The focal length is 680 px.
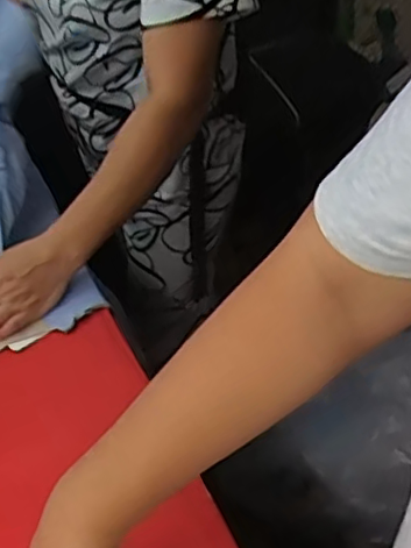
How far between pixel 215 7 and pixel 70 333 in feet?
1.281

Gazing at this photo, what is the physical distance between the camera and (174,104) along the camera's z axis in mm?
823

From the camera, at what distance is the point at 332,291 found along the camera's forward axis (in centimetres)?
40.7

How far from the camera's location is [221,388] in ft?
1.368

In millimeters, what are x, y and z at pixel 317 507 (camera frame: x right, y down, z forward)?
(226, 469, 1298)

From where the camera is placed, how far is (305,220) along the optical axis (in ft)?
1.397

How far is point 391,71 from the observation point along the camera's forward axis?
145.9 cm

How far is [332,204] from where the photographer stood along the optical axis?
1.280ft

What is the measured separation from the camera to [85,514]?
0.402m

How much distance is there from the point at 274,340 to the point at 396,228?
10.0 cm

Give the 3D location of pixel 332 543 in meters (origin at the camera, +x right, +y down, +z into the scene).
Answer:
(0.259, 0.544, 1.291)

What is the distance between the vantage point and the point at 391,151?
35.3 centimetres

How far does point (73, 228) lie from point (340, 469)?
0.619 m

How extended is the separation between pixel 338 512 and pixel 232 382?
3.272ft

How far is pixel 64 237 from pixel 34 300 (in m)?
0.078

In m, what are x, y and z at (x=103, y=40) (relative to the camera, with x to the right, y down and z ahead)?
(-0.128, -0.279, 0.936)

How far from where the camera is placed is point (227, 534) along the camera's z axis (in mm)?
566
